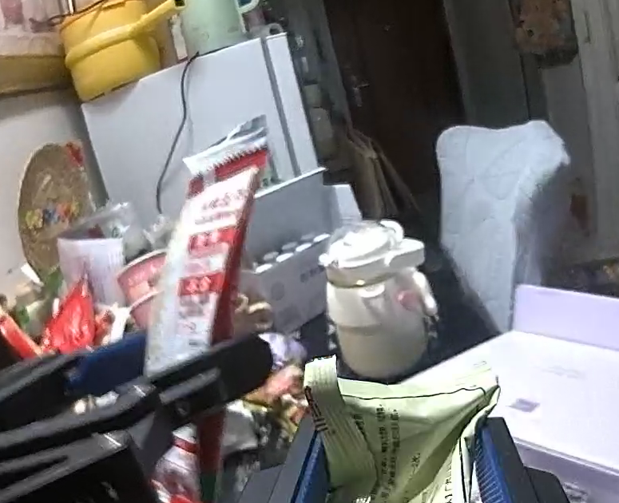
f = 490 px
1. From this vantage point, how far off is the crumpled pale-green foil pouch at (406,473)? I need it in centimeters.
Depth: 10.1 centimeters.
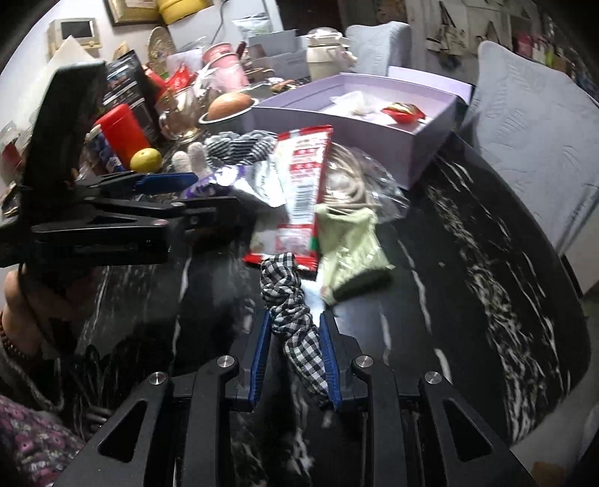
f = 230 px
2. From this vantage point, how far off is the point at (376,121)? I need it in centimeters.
Depth: 28.4 centimeters.
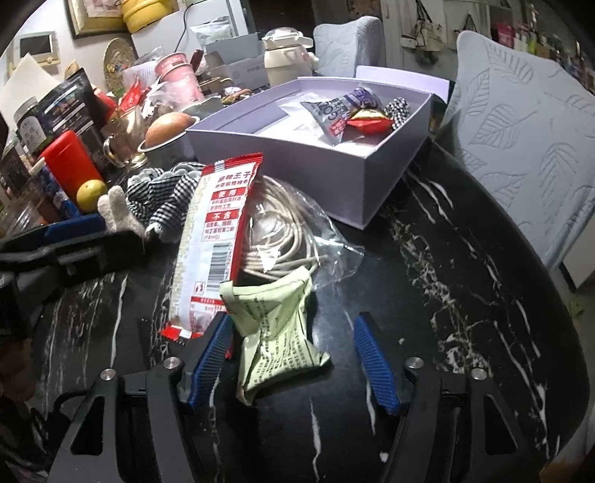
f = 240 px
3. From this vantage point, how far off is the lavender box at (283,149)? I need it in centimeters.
Depth: 16.0 centimeters.
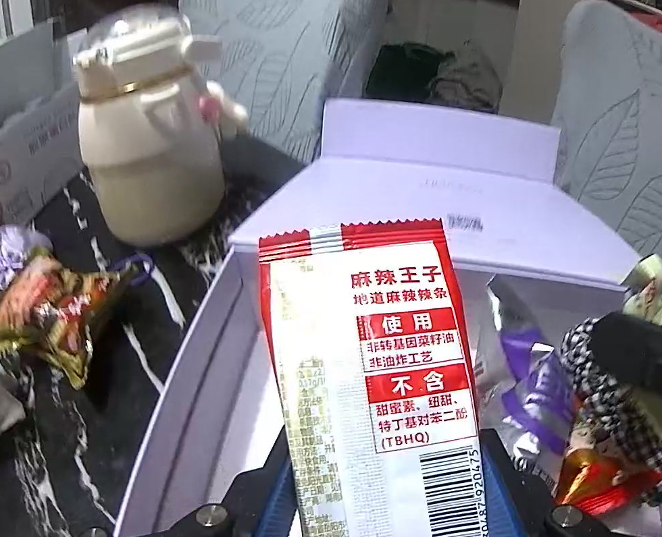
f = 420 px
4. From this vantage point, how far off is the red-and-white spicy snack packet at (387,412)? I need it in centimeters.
Depth: 9.9 centimeters.
